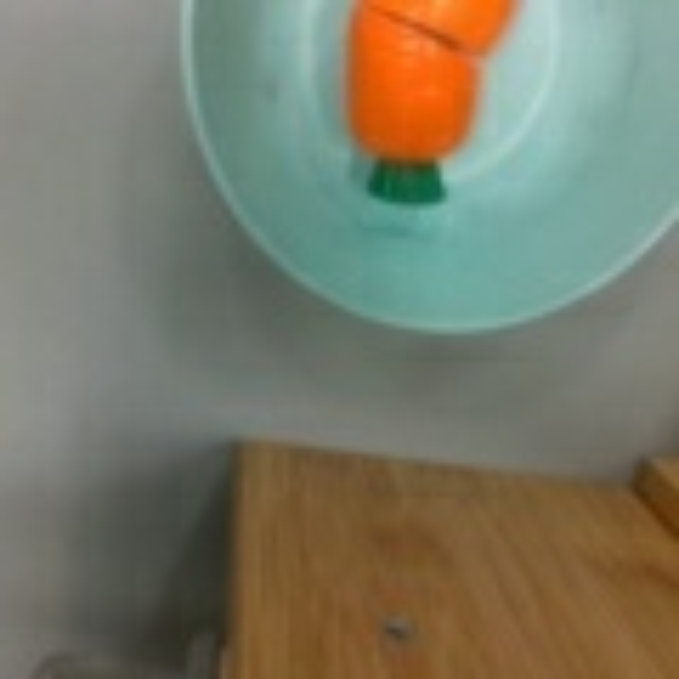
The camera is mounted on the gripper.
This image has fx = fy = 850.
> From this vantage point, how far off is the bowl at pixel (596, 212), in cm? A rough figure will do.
23 centimeters
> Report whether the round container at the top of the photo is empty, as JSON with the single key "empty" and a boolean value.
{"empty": false}
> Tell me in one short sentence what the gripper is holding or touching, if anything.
No gripper can be seen in the photo, so nothing is visibly being held or touched.
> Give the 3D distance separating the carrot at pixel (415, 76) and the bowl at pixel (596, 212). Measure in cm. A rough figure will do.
6 centimeters
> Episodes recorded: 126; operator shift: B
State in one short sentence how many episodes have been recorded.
126 episodes have been recorded.
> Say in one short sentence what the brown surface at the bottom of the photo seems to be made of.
It seems to be made of wood.
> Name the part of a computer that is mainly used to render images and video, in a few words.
The graphics card (GPU)
